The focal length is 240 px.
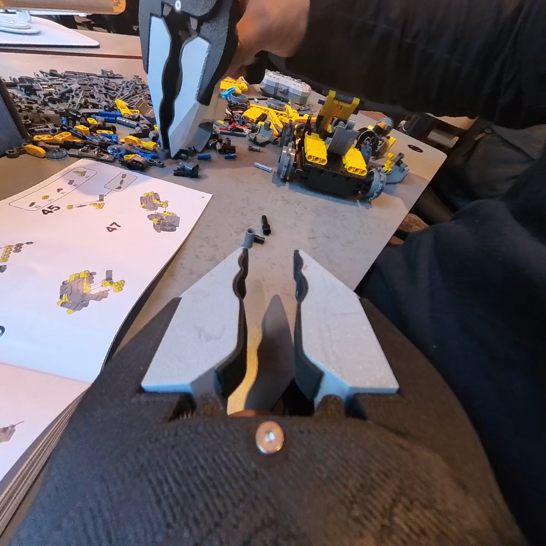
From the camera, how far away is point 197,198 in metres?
0.225

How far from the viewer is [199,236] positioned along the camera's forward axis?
0.641ft

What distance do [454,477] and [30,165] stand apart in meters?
0.320

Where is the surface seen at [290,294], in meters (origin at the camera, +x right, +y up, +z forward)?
(0.013, -0.015, 0.179)

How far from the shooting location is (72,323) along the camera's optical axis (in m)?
0.119

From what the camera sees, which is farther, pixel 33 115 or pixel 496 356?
pixel 33 115

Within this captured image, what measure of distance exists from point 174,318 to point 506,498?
0.157 meters

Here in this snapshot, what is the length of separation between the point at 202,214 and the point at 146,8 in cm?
17.3

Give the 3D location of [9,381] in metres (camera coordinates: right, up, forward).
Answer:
(-0.114, -0.047, 0.101)

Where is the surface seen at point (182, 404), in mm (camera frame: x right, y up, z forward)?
(-24, -34, 61)

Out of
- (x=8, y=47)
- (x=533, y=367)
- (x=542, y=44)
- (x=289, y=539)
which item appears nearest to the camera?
(x=289, y=539)

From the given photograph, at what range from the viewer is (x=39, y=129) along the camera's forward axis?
0.753 ft

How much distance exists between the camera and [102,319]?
123 millimetres

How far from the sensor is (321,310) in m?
0.088

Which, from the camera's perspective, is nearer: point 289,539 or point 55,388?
point 289,539

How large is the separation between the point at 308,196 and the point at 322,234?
0.066 m

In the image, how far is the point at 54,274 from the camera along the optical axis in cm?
13.2

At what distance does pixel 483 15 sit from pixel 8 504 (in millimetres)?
445

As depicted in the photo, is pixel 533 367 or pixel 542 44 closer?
pixel 533 367

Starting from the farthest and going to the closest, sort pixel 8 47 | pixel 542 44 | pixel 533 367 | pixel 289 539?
pixel 8 47 > pixel 542 44 > pixel 533 367 > pixel 289 539

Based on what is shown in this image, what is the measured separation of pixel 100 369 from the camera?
4.53 inches

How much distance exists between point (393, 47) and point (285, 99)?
0.318m

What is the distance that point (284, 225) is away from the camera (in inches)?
9.12
